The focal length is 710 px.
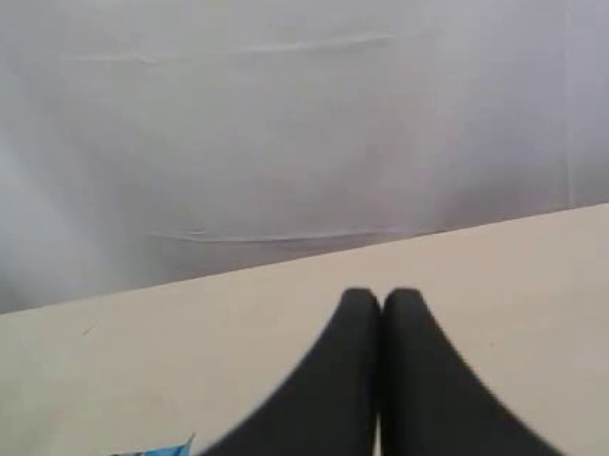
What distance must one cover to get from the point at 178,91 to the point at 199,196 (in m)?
0.14

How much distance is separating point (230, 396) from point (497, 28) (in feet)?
1.72

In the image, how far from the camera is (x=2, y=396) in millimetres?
644

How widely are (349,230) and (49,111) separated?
414 millimetres

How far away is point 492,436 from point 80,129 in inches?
36.58

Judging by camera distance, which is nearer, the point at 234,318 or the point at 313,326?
the point at 313,326

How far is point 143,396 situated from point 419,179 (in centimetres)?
46.5

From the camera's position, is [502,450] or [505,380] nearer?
[502,450]

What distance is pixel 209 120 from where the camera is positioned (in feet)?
2.99

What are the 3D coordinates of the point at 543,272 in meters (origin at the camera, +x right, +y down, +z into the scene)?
(0.200, 0.037, 0.589)

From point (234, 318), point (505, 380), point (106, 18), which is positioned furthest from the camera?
point (106, 18)

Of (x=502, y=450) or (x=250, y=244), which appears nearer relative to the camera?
(x=502, y=450)

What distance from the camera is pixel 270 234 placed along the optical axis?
0.97 meters

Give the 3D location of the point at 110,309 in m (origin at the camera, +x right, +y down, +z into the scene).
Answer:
(-0.193, 0.080, 0.745)

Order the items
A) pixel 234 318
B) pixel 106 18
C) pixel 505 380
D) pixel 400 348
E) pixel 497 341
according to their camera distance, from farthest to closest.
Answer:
pixel 106 18, pixel 234 318, pixel 497 341, pixel 505 380, pixel 400 348

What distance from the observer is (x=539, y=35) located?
805 millimetres

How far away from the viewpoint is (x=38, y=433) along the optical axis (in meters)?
0.57

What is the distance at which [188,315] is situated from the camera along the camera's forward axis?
2.254 ft

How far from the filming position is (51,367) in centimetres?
66.7

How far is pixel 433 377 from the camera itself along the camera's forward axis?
87 millimetres

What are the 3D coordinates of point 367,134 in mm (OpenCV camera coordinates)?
(79, -118, 892)

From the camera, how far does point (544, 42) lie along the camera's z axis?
80.7 centimetres

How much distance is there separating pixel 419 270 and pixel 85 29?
0.52 m
